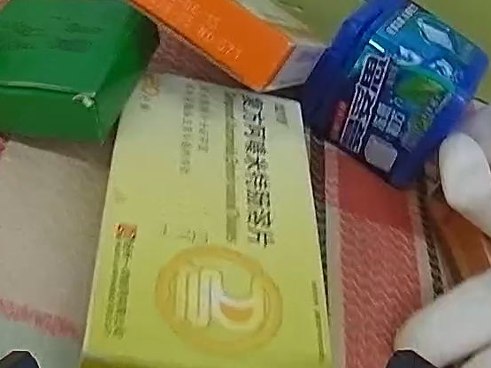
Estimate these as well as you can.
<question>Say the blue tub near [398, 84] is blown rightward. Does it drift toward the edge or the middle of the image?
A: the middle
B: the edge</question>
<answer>B: the edge</answer>
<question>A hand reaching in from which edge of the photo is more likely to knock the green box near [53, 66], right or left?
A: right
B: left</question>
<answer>B: left</answer>
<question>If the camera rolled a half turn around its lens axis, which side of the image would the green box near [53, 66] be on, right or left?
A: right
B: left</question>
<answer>A: right</answer>
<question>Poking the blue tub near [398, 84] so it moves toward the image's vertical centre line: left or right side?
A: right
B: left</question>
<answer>A: right</answer>
